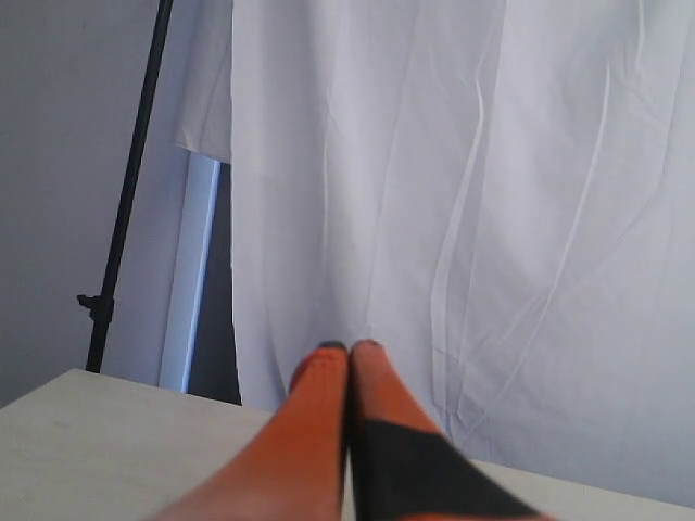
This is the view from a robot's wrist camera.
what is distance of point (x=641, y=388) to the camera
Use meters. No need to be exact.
0.72 meters
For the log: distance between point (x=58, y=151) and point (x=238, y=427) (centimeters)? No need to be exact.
62 centimeters
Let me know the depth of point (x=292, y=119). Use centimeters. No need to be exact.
73 centimeters
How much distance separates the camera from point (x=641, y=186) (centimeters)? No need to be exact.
68 centimeters
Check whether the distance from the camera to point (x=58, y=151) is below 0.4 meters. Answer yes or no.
no
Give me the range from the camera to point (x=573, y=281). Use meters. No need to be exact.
0.71 meters
